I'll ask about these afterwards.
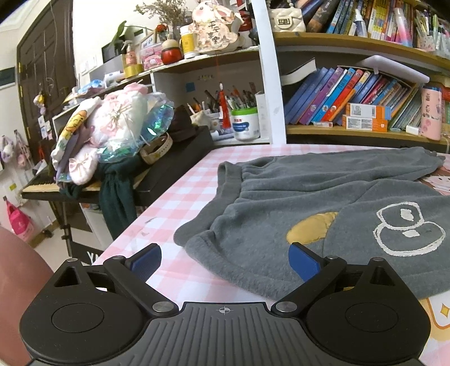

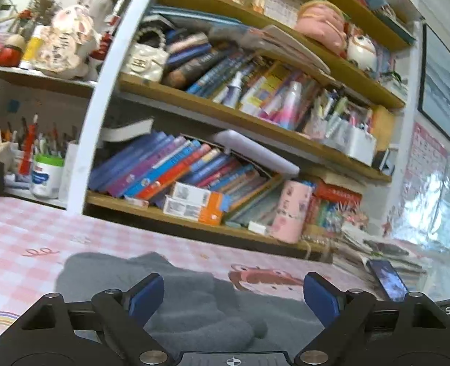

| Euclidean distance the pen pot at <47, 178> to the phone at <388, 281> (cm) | 86 |
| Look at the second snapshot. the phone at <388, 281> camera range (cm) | 53 |
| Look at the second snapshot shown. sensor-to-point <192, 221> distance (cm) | 66 |
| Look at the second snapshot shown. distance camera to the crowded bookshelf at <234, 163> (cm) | 75 |
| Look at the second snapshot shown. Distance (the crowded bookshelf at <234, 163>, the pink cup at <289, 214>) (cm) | 20 |
